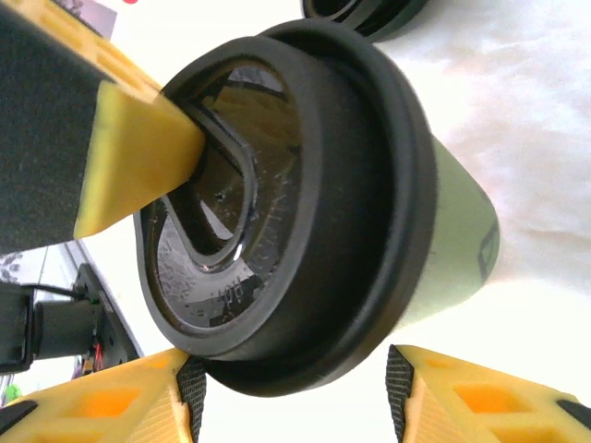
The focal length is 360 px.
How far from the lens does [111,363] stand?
0.39 m

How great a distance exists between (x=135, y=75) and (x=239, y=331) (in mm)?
67

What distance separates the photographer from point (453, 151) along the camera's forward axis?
166 millimetres

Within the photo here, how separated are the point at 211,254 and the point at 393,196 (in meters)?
0.05

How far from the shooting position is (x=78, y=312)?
397 millimetres

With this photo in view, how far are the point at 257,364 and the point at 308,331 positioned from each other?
18 millimetres

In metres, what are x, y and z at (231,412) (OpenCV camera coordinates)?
(-0.045, 0.130, 0.251)

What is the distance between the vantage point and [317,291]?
0.201 ft

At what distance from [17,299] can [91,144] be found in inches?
14.86

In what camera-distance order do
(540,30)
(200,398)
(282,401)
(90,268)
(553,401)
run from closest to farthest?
1. (553,401)
2. (200,398)
3. (540,30)
4. (282,401)
5. (90,268)

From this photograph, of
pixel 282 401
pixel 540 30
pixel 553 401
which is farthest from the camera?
pixel 282 401

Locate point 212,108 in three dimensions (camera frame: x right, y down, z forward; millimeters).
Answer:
(-20, -29, 89)

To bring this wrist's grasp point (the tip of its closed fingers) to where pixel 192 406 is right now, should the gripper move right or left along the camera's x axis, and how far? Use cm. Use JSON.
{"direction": "left", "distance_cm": 2.4}

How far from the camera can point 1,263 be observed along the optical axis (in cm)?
60.1

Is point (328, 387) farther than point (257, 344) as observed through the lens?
Yes

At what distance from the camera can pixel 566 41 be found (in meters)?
0.14

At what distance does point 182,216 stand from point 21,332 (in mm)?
361

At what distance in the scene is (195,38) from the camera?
13.94 inches

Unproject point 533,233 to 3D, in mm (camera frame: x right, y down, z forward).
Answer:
(93, 3, 141)

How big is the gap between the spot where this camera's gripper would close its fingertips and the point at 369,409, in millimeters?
109

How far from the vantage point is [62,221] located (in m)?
0.07

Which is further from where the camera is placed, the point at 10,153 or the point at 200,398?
the point at 200,398

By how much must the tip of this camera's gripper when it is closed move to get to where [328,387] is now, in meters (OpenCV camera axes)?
(0.017, 0.053, 0.105)

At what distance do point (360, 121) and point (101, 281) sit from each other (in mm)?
475

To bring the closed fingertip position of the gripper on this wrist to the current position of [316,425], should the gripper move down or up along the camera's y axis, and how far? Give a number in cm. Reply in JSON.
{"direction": "down", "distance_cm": 7.6}

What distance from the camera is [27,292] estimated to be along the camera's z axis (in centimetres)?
36.3

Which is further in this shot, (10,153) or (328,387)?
(328,387)
